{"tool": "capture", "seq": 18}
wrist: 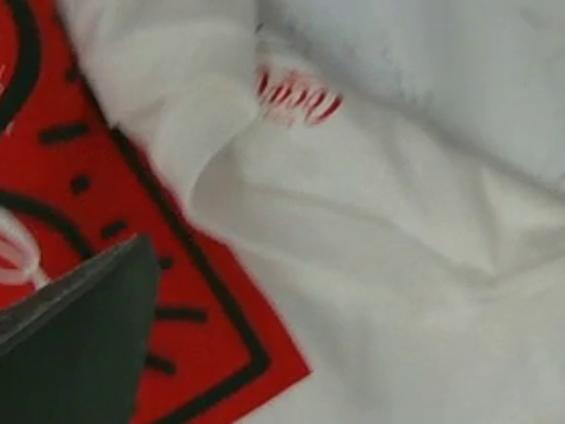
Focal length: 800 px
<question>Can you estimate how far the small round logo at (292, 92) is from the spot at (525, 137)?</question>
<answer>9.5 centimeters.</answer>
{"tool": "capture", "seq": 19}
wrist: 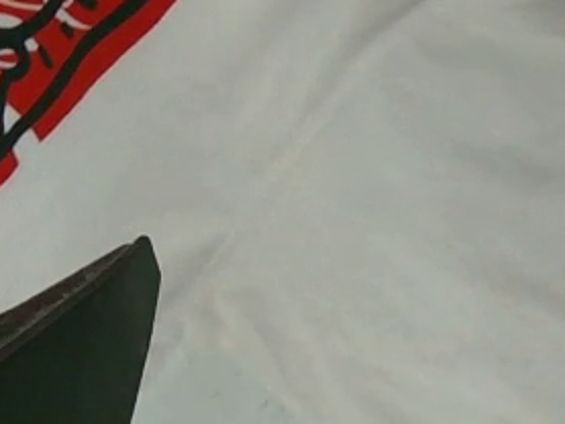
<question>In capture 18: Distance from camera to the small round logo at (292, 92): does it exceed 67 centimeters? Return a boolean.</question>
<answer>False</answer>
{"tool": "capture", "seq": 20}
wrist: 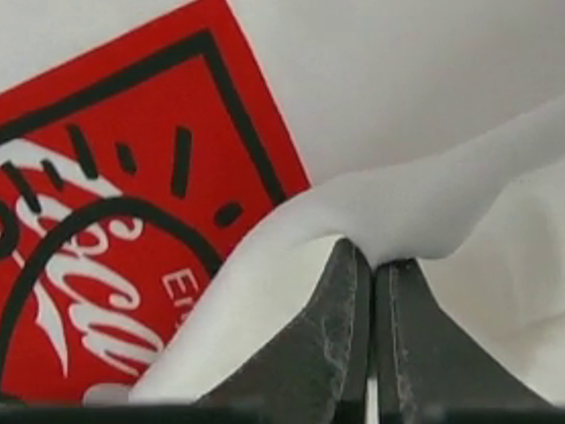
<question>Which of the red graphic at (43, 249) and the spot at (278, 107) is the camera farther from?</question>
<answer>The red graphic at (43, 249).</answer>
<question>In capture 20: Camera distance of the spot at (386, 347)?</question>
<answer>9.7 centimeters.</answer>
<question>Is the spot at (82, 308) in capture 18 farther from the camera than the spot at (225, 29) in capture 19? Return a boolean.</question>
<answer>False</answer>
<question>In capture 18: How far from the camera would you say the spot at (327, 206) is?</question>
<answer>32.5 centimeters.</answer>
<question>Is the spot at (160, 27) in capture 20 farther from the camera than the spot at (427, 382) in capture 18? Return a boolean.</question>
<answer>False</answer>
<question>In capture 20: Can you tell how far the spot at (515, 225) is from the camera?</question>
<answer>21.6 centimeters.</answer>
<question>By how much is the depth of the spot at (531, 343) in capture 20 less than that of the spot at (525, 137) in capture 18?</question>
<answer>7.6 centimeters.</answer>
